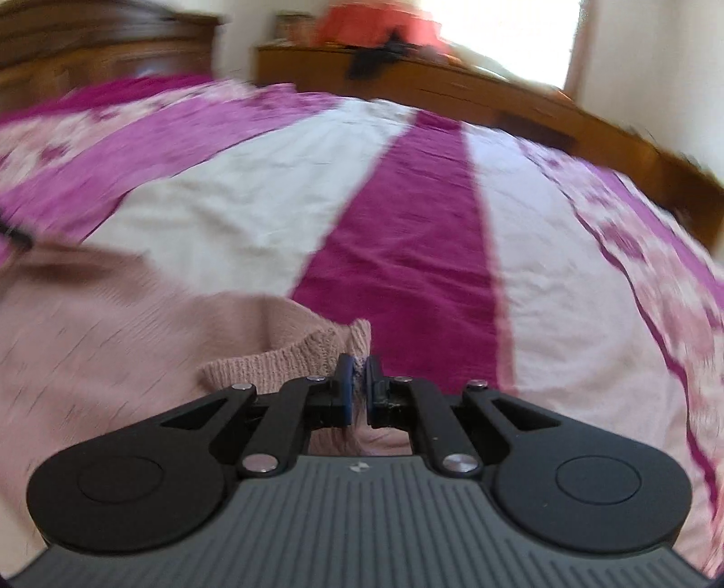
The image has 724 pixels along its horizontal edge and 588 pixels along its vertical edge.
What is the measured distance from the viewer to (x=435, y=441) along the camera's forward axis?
63 mm

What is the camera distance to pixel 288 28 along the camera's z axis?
6.493ft

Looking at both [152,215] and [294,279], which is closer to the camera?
[294,279]

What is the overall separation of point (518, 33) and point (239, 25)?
205.5cm

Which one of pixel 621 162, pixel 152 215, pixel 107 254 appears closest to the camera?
pixel 107 254

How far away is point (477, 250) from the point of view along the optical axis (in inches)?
14.54

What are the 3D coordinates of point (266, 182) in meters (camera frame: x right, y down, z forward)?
(-0.136, -0.143, 0.458)

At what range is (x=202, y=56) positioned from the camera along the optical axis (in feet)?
4.49

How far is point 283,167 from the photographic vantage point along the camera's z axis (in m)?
0.51

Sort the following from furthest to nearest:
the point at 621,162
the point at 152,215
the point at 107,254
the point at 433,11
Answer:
the point at 433,11, the point at 621,162, the point at 152,215, the point at 107,254

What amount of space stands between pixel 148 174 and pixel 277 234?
0.994 feet

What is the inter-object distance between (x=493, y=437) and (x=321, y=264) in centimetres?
26.6

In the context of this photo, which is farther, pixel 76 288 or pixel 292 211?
pixel 292 211

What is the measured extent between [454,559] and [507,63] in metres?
2.71

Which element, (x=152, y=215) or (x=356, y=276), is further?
(x=152, y=215)

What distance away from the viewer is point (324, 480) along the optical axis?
0.171 ft

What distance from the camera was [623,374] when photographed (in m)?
0.23

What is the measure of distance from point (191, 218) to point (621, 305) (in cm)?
51.5

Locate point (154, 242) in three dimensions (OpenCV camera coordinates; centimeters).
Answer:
(-22.6, -4.5, 32.0)

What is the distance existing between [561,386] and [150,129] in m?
0.89

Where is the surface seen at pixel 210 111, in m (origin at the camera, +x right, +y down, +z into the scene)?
(-0.458, -0.524, 0.862)

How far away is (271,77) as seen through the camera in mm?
2032

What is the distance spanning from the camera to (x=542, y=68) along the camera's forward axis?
1.97 metres
